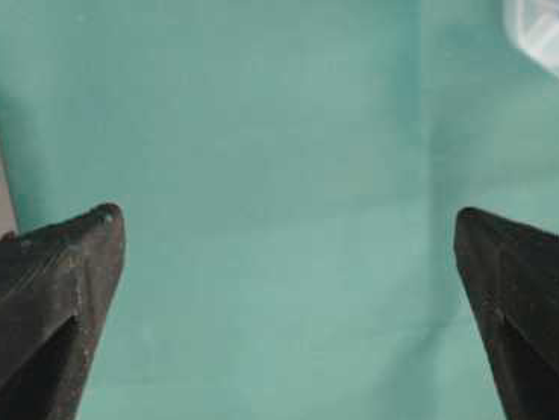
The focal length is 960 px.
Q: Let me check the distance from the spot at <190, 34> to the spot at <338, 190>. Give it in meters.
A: 0.100
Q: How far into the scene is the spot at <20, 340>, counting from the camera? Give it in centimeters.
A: 12.0
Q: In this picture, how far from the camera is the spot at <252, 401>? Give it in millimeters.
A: 479
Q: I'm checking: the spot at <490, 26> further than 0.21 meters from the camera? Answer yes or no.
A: Yes.
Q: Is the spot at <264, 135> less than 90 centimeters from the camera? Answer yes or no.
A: Yes.
